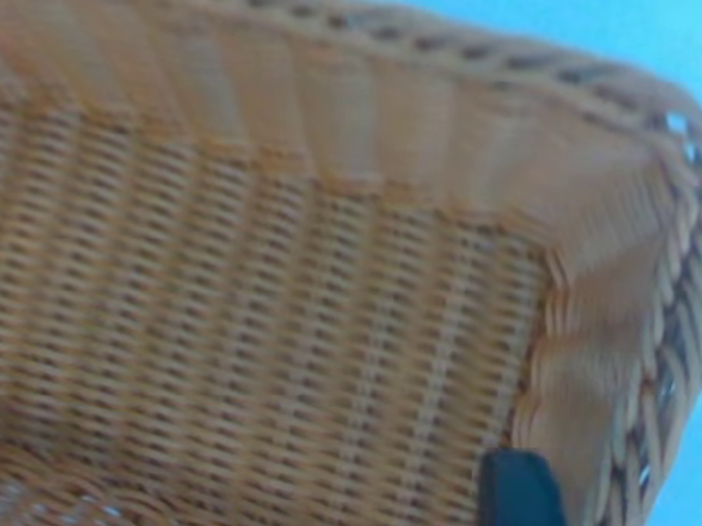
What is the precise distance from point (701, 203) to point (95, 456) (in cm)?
22.4

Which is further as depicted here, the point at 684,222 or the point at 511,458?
the point at 684,222

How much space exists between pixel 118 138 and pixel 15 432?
0.371 feet

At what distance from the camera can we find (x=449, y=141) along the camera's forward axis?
0.299 meters

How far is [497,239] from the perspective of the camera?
13.20 inches

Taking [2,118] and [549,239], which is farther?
[2,118]

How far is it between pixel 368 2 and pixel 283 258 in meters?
0.108

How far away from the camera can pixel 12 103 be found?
369 millimetres

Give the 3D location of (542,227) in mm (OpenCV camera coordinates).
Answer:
(62, -11, 323)

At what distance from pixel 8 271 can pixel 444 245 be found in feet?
0.523

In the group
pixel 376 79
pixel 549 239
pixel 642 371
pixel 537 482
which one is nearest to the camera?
pixel 537 482

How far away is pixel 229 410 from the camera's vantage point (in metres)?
0.346

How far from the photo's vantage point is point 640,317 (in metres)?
0.253

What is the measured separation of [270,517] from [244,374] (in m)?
0.050

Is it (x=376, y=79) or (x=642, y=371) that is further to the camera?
(x=376, y=79)

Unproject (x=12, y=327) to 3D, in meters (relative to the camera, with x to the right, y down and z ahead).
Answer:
(-0.123, 0.024, 0.361)

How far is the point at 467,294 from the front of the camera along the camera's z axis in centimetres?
33.5

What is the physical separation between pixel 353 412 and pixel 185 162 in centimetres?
10.8

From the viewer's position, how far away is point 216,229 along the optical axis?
1.160ft

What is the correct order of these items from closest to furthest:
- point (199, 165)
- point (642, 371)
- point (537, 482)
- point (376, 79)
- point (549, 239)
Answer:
point (537, 482), point (642, 371), point (376, 79), point (549, 239), point (199, 165)

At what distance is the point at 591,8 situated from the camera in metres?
0.340

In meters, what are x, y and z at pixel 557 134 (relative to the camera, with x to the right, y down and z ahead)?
(0.057, -0.035, 0.275)

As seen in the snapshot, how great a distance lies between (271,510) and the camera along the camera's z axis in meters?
0.342
